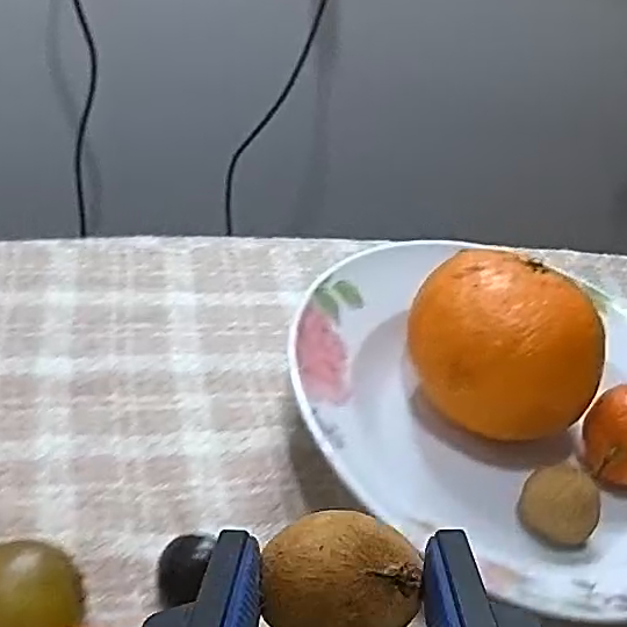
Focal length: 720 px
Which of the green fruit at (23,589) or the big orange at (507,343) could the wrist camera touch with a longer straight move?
The big orange.
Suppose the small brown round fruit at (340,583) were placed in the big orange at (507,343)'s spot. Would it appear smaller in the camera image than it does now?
Yes.
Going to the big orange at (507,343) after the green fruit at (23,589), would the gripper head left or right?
Right.
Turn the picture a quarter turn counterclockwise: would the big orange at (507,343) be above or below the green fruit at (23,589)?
Above.
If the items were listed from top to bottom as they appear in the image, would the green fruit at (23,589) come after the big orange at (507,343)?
Yes.
